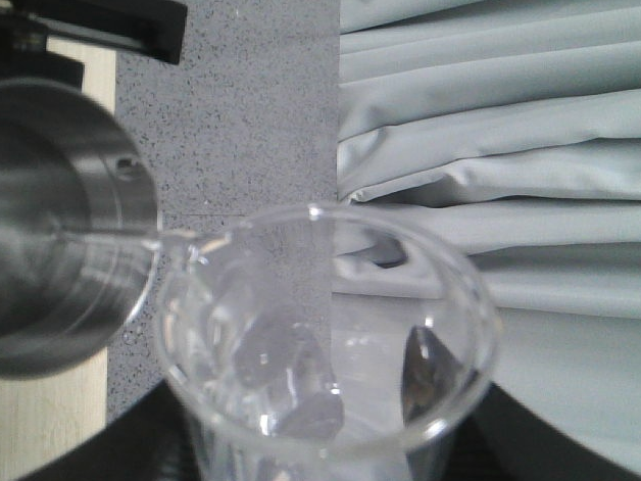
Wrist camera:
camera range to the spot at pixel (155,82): 30.7 cm
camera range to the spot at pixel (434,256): 31.3 cm
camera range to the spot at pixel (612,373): 48.4 cm
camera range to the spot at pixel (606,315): 43.9 cm
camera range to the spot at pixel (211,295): 10.7 cm
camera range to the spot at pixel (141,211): 10.4 cm
